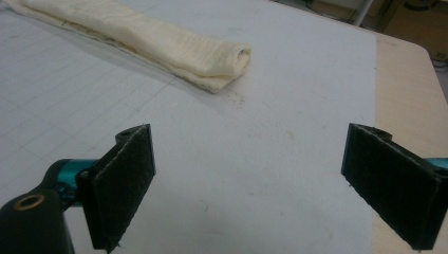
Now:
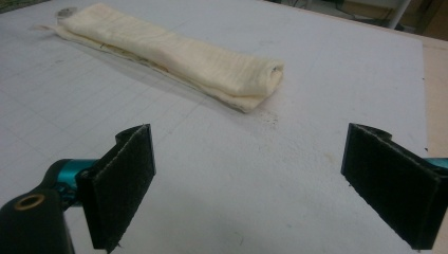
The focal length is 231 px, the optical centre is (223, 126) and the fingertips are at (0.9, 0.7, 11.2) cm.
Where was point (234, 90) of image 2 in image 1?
[202, 71]
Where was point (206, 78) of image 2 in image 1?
[175, 59]
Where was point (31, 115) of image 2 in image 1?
out of view
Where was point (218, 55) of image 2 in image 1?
[187, 38]
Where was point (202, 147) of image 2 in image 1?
[170, 124]
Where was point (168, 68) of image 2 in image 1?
[136, 48]
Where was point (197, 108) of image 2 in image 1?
[165, 88]
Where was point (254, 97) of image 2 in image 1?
[221, 78]
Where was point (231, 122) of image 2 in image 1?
[199, 101]
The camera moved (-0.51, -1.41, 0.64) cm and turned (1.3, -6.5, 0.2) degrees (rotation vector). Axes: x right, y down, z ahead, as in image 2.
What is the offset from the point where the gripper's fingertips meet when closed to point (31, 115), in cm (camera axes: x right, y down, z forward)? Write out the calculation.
Same point in image 1: out of view, so can't triangulate
Depth ~ 20.6 cm
Right of the camera ~ -17.4 cm
Down from the camera ~ -1.0 cm
From the fingertips = (right, down, depth) - fingertips = (-17.4, -1.0, 20.6) - (0.9, 0.7, 11.2) = (-18.3, -1.7, 9.4) cm
Would closing now pinch that exact spot? no
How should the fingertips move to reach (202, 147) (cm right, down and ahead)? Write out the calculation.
Same point in image 1: (170, 124)
Lens distortion: small
With the camera's turn undone = (170, 124) rotated by (-1.3, 6.5, -0.2) degrees = (197, 129)
Disparity in y = 129 - 147 = -18 px
Pixels from centre = 129 - 126 = 3 px
Depth = (focal length * move down - pixels from centre * move ahead) / disparity = (231 * (-1.41) - 3 * 0.64) / (-18) = (-325.71 - 1.92) / (-18) = -327.63 / (-18) = 18.2 cm
Right of the camera = (x - centre x) * depth / focal length = (202 - 223) * 18.2 / 231 = -1.7 cm
Down from the camera = (y - centre y) * depth / focal length = (147 - 126) * 18.2 / 231 = 1.7 cm
From the fingertips = (right, down, depth) - fingertips = (-1.7, 1.7, 18.2) - (0.9, 0.7, 11.2) = (-2.6, 1.0, 7.0) cm
Would closing now pinch that exact spot? no
